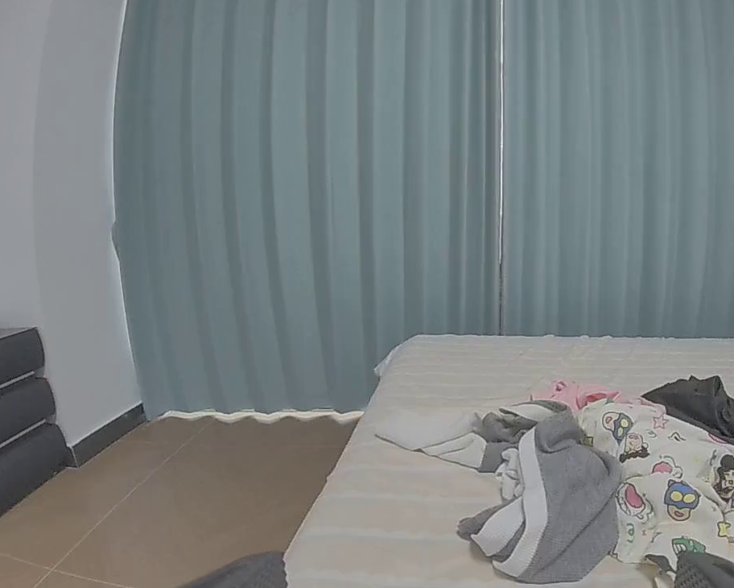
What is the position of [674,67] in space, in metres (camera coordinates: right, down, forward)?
(1.243, -1.047, 1.383)

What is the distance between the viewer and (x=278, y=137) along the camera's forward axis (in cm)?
170.3

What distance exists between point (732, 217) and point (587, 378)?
1.344m

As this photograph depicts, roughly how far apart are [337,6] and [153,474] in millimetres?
1927

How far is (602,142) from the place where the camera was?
1.490 m

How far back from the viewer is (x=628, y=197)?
1.498m

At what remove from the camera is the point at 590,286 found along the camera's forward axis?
1565mm

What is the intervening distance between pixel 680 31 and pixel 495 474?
6.642 ft

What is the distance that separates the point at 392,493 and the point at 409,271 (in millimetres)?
1221

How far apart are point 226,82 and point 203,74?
0.124 meters

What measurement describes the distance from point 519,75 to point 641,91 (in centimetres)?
53.6

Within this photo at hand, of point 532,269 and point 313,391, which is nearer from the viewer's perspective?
point 532,269

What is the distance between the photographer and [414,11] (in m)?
1.546

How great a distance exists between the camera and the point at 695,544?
28.3 centimetres

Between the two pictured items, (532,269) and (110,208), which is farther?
(110,208)

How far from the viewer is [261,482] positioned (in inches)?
53.31

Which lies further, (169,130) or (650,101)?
(169,130)

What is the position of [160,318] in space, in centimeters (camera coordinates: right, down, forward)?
(-94.6, 9.2, 188.6)

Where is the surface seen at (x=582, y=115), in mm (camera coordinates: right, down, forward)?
(827, -755, 1490)

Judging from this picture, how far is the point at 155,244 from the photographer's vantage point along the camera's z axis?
1845 millimetres

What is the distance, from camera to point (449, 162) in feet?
5.237
